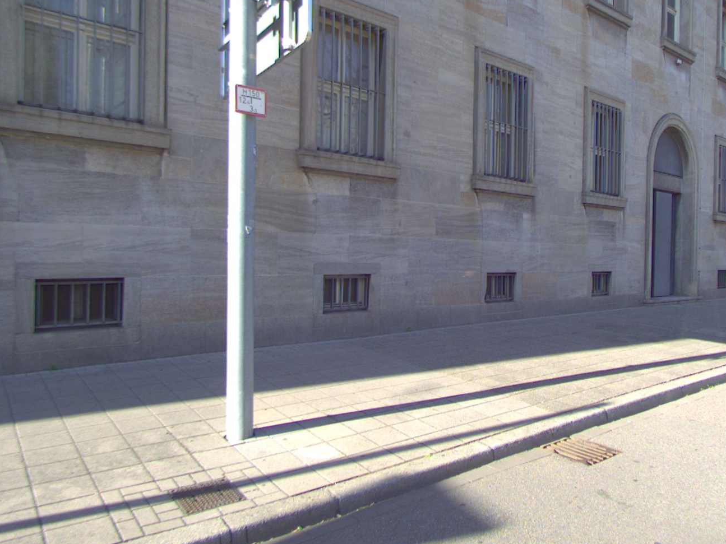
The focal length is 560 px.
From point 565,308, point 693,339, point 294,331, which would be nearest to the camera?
point 294,331

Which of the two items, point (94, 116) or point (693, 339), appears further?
point (693, 339)

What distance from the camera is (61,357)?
6.18 metres

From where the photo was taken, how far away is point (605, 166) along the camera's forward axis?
12388mm

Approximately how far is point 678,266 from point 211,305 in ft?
43.1

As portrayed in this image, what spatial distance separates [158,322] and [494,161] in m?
6.19

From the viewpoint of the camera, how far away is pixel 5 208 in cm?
588

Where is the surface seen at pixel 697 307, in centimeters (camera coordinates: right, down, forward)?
(800, 83, 1258)

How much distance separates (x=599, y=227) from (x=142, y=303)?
9.29 meters

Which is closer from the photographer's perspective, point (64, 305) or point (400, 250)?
point (64, 305)

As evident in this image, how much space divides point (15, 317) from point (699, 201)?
1537 centimetres

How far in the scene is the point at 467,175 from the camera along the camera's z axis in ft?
30.8

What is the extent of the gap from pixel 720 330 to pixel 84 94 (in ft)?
34.1

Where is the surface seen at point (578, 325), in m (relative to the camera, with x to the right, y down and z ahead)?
(3.79, 0.92, 9.49)

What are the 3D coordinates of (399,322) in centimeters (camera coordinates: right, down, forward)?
(58, 76, 867)

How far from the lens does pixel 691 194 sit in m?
14.4

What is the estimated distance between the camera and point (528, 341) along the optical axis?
803cm

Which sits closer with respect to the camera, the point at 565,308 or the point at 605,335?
the point at 605,335

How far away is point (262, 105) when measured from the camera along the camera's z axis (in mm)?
4255

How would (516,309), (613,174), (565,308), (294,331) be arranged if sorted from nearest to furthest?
(294,331) < (516,309) < (565,308) < (613,174)

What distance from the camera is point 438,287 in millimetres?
9152

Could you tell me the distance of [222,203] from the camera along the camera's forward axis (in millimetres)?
7074

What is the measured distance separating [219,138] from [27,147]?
1953 millimetres
